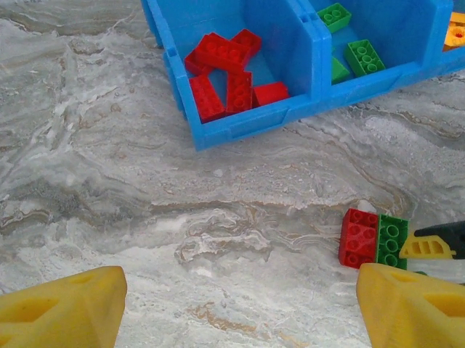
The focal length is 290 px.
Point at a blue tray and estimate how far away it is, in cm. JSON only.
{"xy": [405, 30], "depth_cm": 34.2}
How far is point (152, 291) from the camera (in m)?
0.29
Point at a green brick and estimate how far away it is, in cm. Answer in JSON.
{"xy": [360, 54], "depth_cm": 39.0}
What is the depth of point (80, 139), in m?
0.36
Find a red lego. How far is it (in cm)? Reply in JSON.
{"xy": [359, 235], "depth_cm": 30.4}
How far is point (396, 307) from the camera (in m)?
0.07
